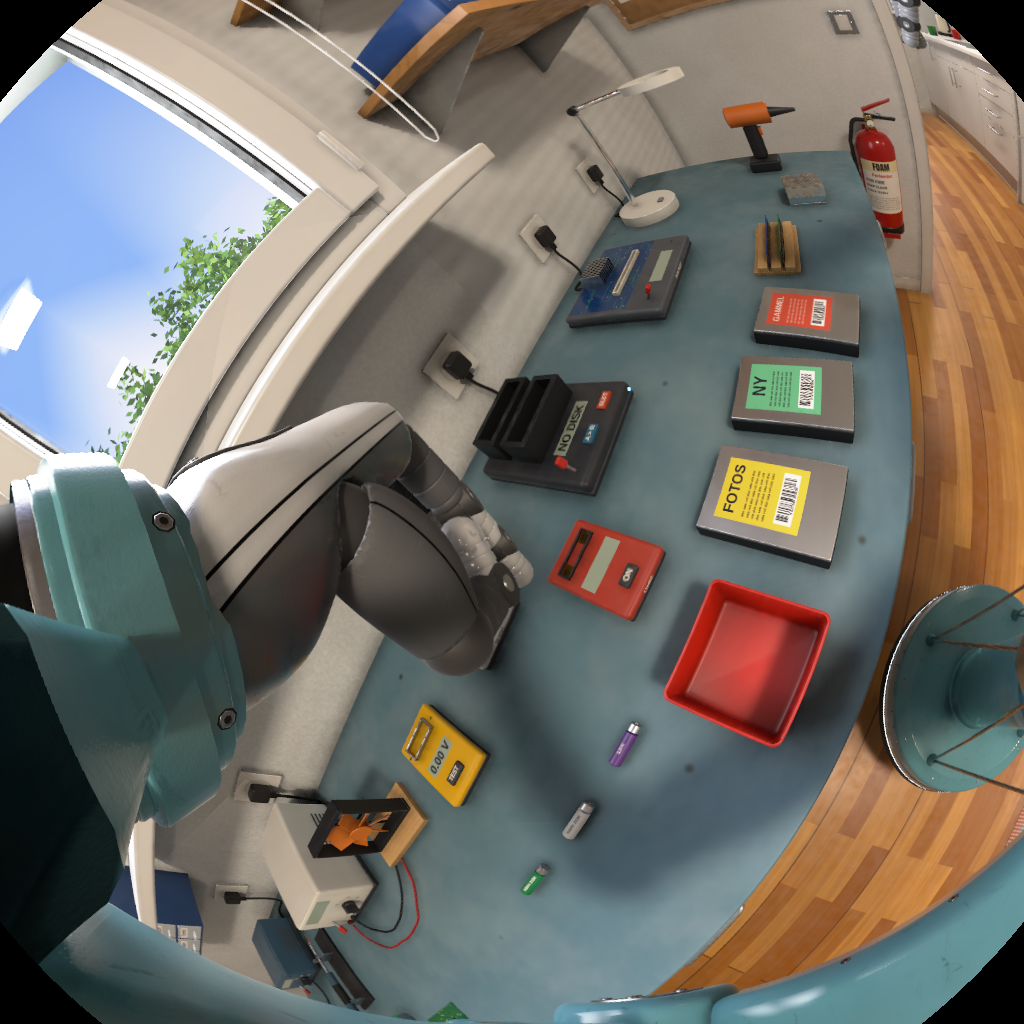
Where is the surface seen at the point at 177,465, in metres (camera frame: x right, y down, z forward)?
(-0.367, -0.051, 0.323)

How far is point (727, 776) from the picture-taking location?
0.874ft

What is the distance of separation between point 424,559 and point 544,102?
3.648 feet

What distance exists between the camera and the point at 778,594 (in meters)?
0.31

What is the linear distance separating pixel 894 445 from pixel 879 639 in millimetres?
204

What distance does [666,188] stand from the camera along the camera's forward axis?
2.411 ft

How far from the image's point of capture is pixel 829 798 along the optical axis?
58.9cm

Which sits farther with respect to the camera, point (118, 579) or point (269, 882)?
point (269, 882)

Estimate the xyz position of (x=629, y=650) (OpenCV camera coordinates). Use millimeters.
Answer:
(124, 146, 386)

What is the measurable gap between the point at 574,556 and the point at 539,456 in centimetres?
15.0

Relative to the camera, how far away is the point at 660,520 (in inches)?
16.85

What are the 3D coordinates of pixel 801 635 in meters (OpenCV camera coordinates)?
(0.264, 0.113, 0.281)

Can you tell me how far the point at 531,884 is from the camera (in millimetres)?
297

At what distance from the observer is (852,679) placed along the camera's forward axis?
234mm

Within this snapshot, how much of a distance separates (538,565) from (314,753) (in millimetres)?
558

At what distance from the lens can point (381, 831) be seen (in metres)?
0.43

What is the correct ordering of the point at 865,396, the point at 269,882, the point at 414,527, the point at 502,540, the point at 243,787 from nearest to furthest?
the point at 414,527, the point at 502,540, the point at 865,396, the point at 243,787, the point at 269,882

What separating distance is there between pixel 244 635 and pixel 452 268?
68.4 centimetres

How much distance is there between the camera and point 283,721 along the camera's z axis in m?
0.53

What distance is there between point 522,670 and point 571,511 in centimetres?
21.2

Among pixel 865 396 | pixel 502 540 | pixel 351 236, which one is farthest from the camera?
pixel 351 236

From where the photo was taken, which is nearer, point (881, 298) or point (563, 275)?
point (881, 298)
